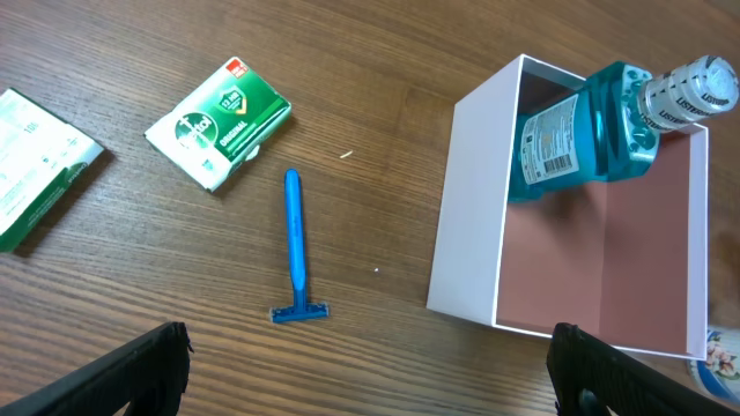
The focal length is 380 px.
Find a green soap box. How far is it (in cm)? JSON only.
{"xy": [214, 128], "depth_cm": 25.8}
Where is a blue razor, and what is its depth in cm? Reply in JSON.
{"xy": [304, 311], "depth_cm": 27.7}
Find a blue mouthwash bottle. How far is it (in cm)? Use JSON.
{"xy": [586, 140], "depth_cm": 25.6}
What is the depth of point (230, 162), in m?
0.261
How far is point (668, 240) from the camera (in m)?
0.320
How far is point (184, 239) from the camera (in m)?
0.268
